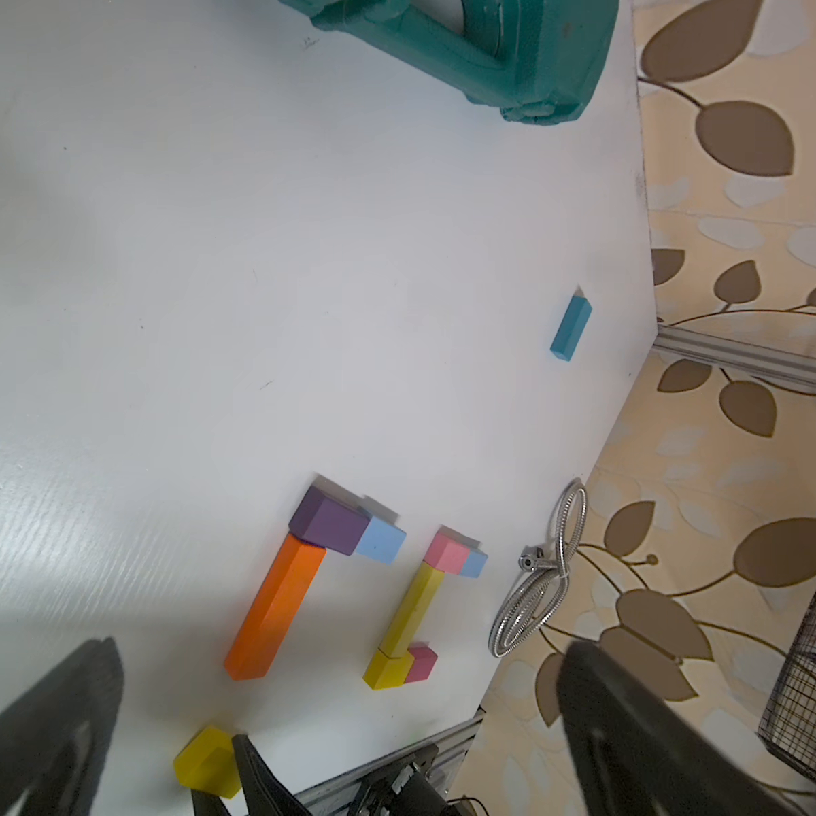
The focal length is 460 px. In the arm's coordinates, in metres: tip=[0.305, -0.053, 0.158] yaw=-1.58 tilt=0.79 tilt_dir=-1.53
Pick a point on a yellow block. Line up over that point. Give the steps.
Yellow block: at (209, 766)
Where the gripper would land: (92, 427)
Gap right in the image ≈ 0.016 m
Gap up in the image ≈ -0.231 m
Image right, in the arm's axes = (cos(yaw), sin(yaw)) = (cos(-1.58), sin(-1.58)) = (-0.009, -1.000)
Image up, in the arm's axes = (-sin(yaw), cos(yaw)) = (1.000, -0.009)
Move = gap right × image right + gap up × image up = 0.016 × (-0.009, -1.000) + (-0.231) × (1.000, -0.009) = (-0.231, -0.014) m
Target = tip + move = (0.305, -0.053) + (-0.231, -0.014) = (0.074, -0.067) m
Length of the move = √((-0.231)² + (-0.014)²) = 0.231 m
Already lined up (within 0.02 m)? 0.231 ≥ 0.02, so no
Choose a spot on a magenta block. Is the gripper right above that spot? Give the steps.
Magenta block: at (422, 662)
Where the gripper would land: (92, 427)
Gap right in the image ≈ 0.249 m
Gap up in the image ≈ -0.350 m
Image right, in the arm's axes = (cos(yaw), sin(yaw)) = (cos(-1.58), sin(-1.58)) = (-0.009, -1.000)
Image up, in the arm's axes = (-sin(yaw), cos(yaw)) = (1.000, -0.009)
Move = gap right × image right + gap up × image up = 0.249 × (-0.009, -1.000) + (-0.350) × (1.000, -0.009) = (-0.352, -0.246) m
Target = tip + move = (0.305, -0.053) + (-0.352, -0.246) = (-0.047, -0.299) m
Length of the move = √((-0.352)² + (-0.246)²) = 0.429 m
Lined up (within 0.02 m)? 0.429 ≥ 0.02, so no
